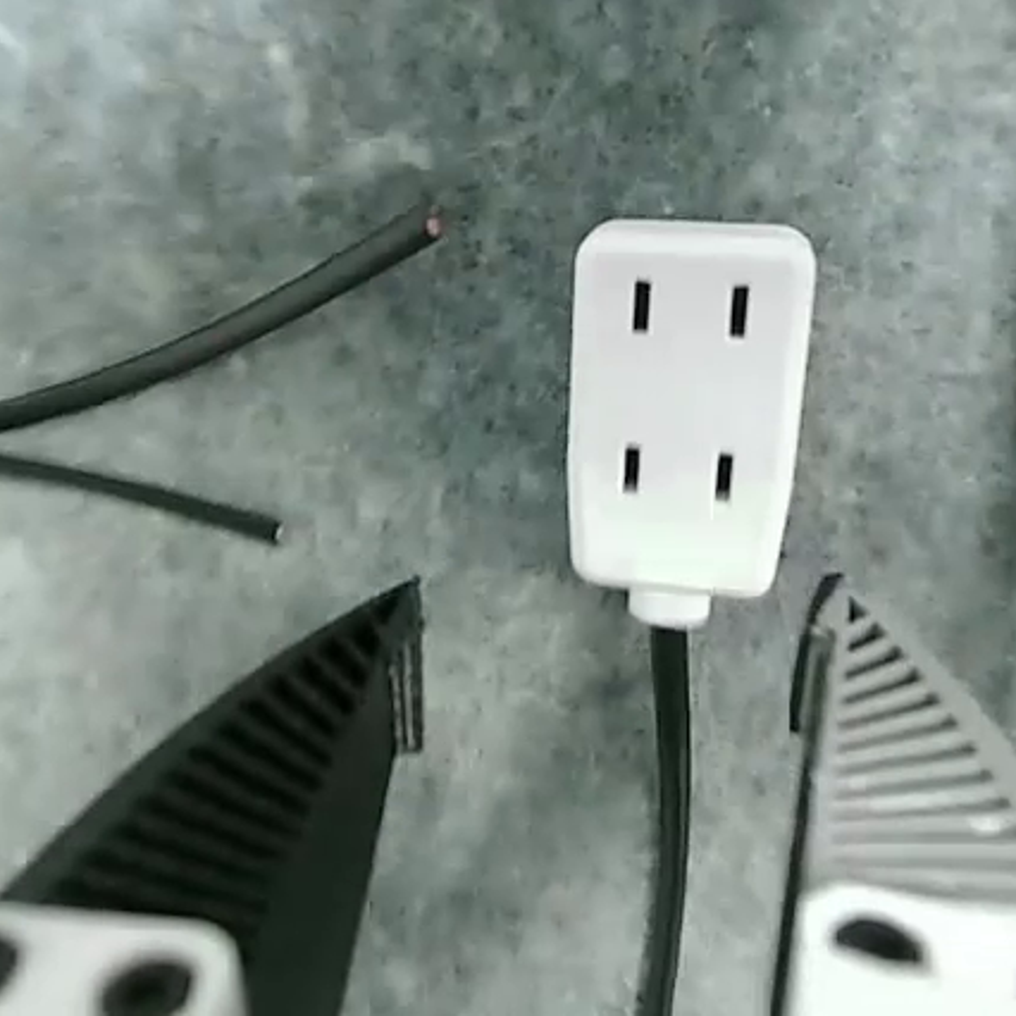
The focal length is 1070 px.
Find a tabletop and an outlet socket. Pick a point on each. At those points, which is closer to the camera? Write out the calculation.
Tabletop: pixel (77, 87), depth ≈ 16.7 cm
Outlet socket: pixel (692, 440), depth ≈ 13.8 cm
Depths: 13.8 < 16.7
Closer: outlet socket
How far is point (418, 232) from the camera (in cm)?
13.8
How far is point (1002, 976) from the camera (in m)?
0.069
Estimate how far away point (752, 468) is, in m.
0.138
